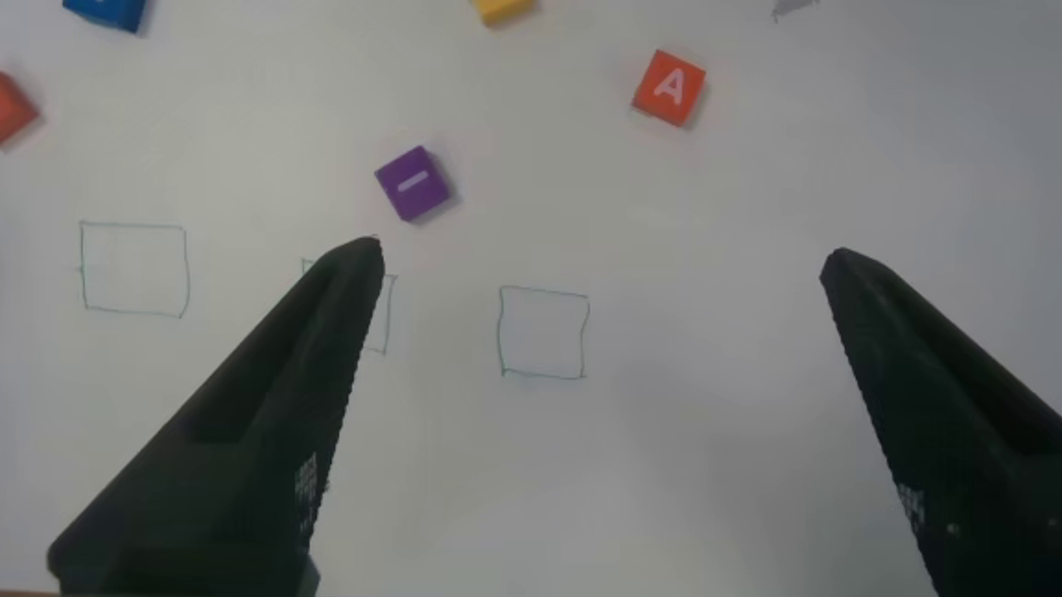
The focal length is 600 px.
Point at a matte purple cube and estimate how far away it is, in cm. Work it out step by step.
Position in the image: (410, 179)
Endpoints: (398, 159), (428, 210)
Span in the image = √((428 − 398)² + (210 − 159)²) = 59 px
True span ≈ 3.1 cm
Distance from the camera = focal length × true span / span in the image = 600 × 3.1 / 59 = 31.5 cm
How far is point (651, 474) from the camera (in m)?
0.341
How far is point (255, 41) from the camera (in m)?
0.327
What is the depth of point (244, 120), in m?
0.328
